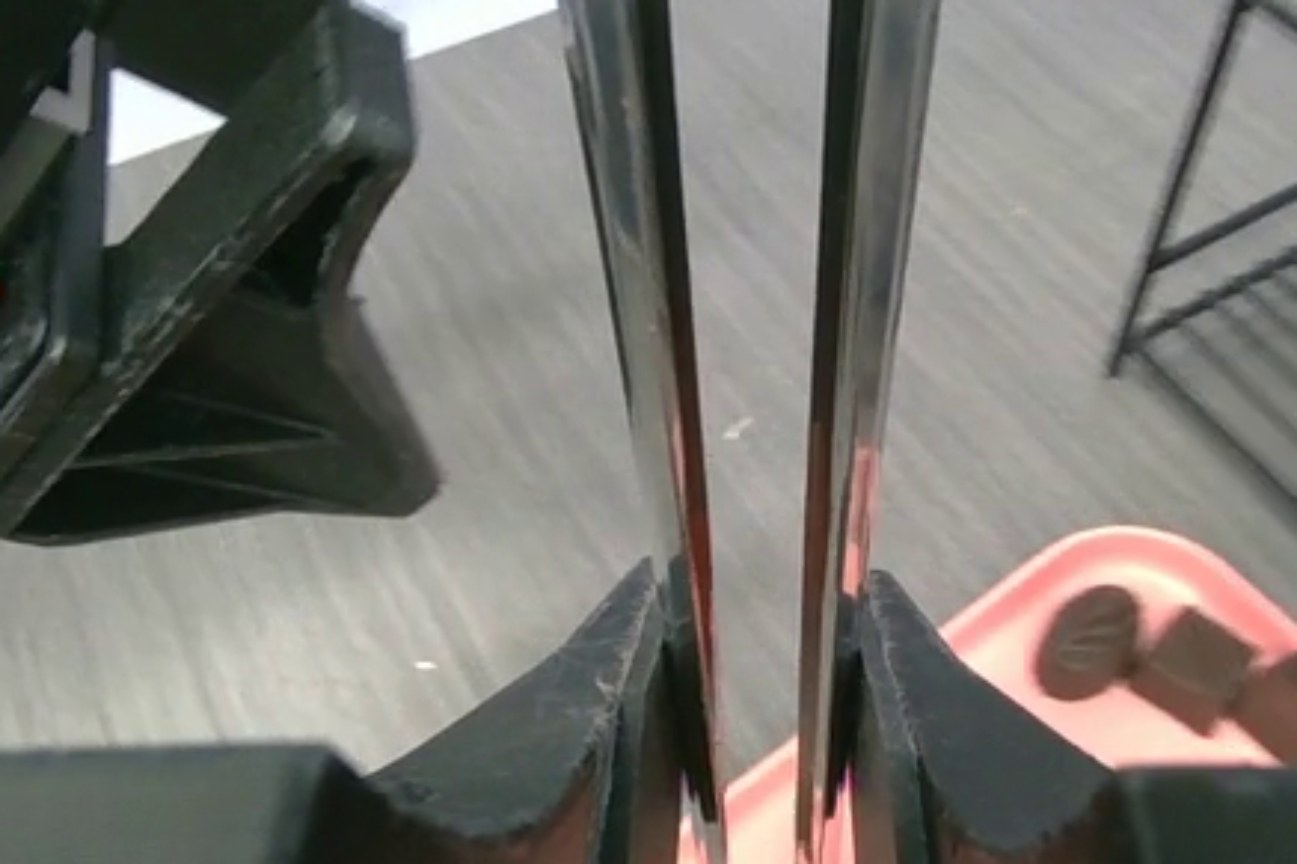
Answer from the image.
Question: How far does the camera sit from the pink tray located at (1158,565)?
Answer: ~33 cm

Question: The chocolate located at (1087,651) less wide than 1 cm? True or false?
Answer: false

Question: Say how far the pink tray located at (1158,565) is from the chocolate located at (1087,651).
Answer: ~4 cm

